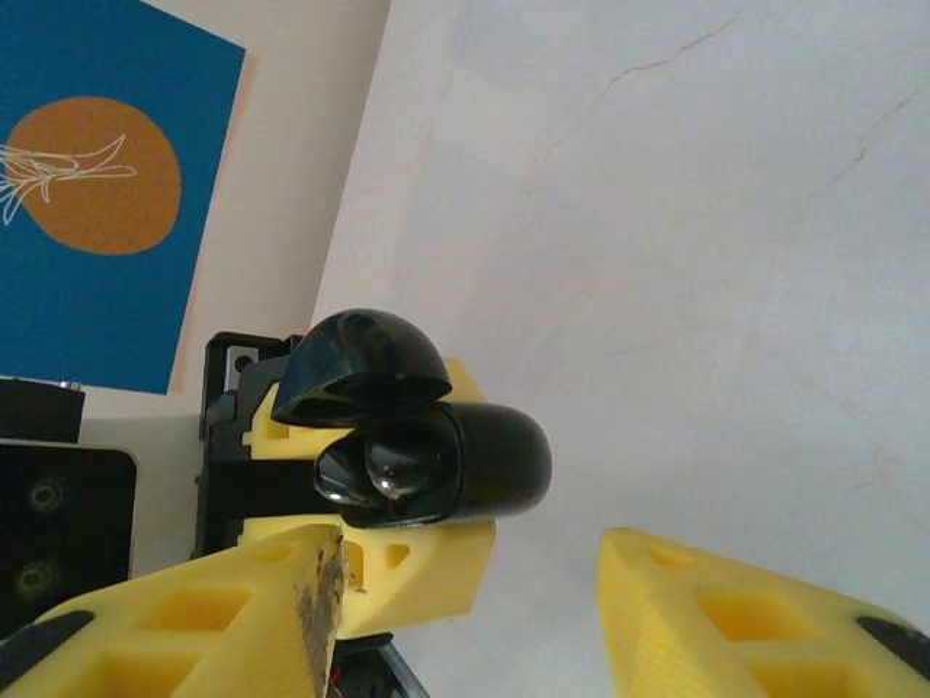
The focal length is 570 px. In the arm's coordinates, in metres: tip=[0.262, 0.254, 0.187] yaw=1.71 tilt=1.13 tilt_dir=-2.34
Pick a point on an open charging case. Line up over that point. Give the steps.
Open charging case: pixel (472, 463)
Where the gripper would land: (878, 549)
Error right in the image ≈ 0.009 m, ignoring height (the point only appears left of the landing spot because of the viewpoint)
Error up in the image ≈ 0.014 m
Image right, in the arm's axes = (cos(yaw), sin(yaw)) = (cos(1.71), sin(1.71)) = (-0.139, 0.990)
Image up, in the arm's axes = (-sin(yaw), cos(yaw)) = (-0.990, -0.139)
Move = error right × image right + error up × image up = 0.009 × (-0.139, 0.990) + 0.014 × (-0.990, -0.139) = (-0.015, 0.007) m
Target = tip + move = (0.262, 0.254) + (-0.015, 0.007) = (0.247, 0.261) m
Distance to move = √((-0.015)² + 0.007²) = 0.017 m
Lined up to begin with (within 0.02 m)? 0.017 < 0.02, so yes
